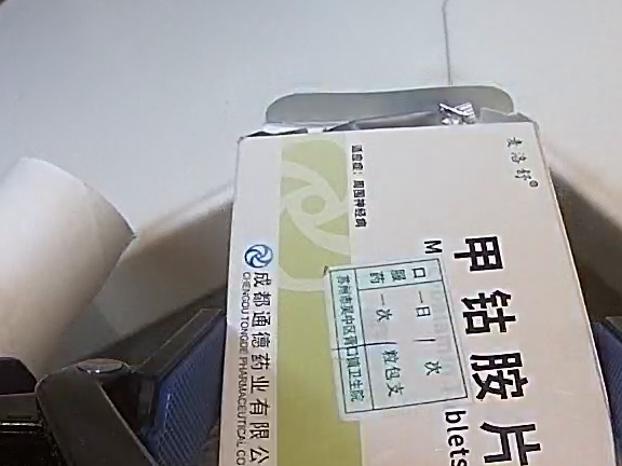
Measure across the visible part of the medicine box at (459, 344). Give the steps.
Actual size ~ 6.1 cm
Opposite edges: (226, 342), (593, 346)
Size in pixels = sqrt((593 - 226)**2 + (346 - 342)**2) = 367 px
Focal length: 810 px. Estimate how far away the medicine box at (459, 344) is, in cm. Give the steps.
Depth = focal length * actual size / size in pixels = 810 * 6.1 / 367 = 13.5 cm
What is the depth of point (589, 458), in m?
0.115
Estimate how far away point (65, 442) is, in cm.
7.5
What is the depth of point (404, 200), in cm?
15.4
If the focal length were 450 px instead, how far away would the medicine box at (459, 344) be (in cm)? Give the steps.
Depth = focal length * actual size / size in pixels = 450 * 6.1 / 367 = 7.5 cm
